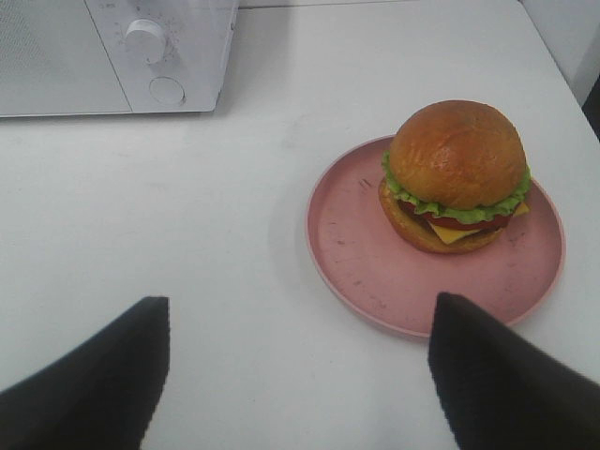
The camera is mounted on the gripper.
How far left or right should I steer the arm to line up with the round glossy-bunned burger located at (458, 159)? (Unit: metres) Right: 0.116m.
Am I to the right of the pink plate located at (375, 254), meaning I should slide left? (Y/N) N.
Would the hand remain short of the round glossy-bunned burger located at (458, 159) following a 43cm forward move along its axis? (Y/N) N.
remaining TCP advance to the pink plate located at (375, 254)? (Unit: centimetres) 25.3cm.
